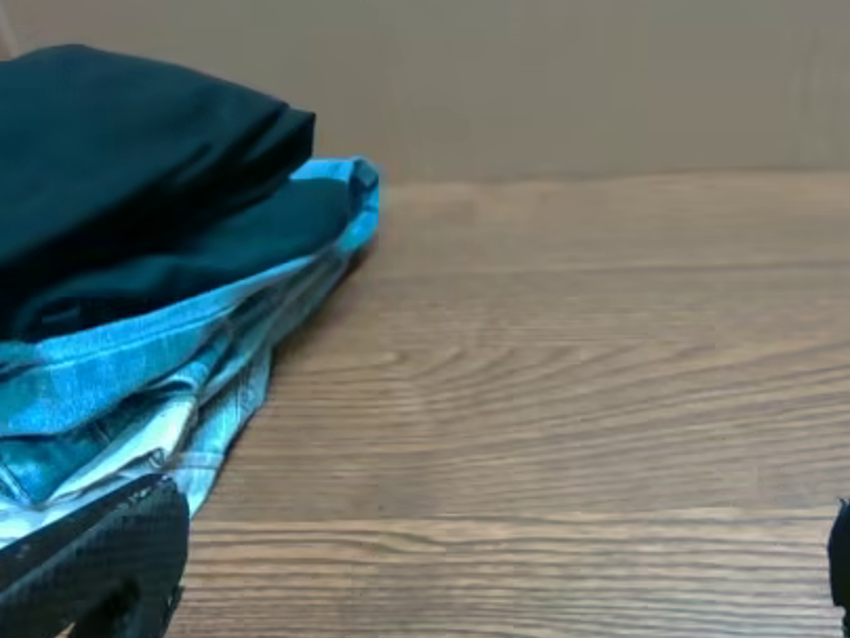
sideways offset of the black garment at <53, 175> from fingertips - Left 19.2 centimeters.
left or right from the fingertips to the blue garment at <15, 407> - Left.
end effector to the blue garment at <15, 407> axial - 15.0 centimeters.
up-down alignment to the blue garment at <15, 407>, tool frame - Down 9.6 centimeters.
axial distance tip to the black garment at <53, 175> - 19.9 centimeters.
